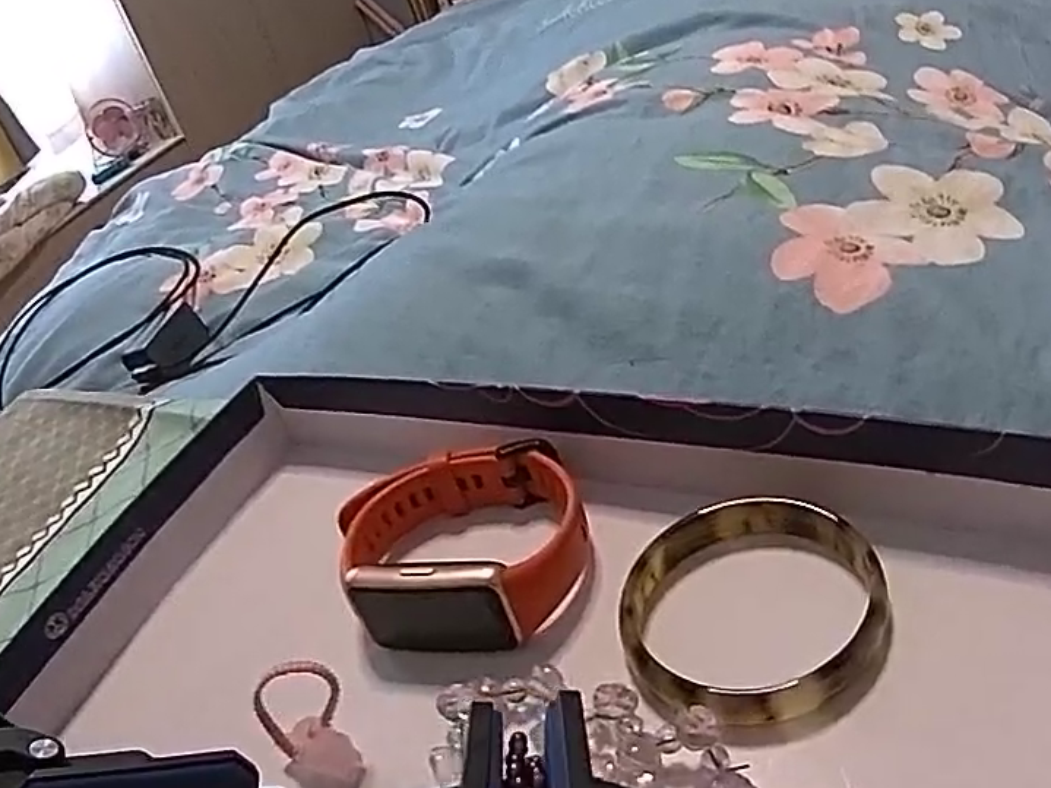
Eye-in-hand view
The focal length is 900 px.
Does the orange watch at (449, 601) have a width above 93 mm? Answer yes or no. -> no
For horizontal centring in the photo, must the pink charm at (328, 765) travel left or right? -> right
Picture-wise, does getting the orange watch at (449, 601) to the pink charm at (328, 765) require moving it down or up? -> down
